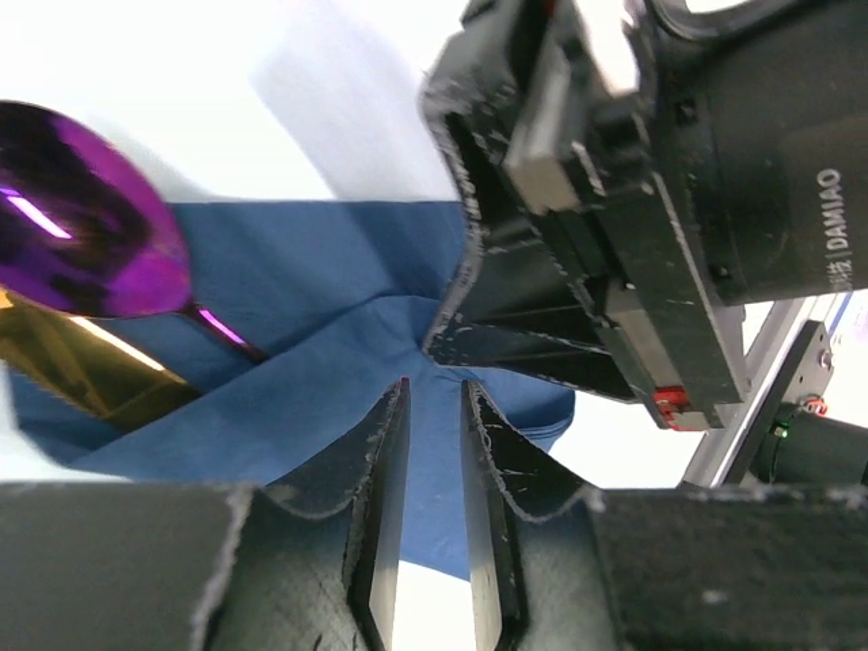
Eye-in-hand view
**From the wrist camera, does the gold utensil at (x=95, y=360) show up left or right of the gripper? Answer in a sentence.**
The lateral correction needed for the gold utensil at (x=95, y=360) is to the left.

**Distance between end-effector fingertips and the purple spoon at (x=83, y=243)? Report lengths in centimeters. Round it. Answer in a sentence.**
The gap from the gripper tips to the purple spoon at (x=83, y=243) is around 9 centimeters.

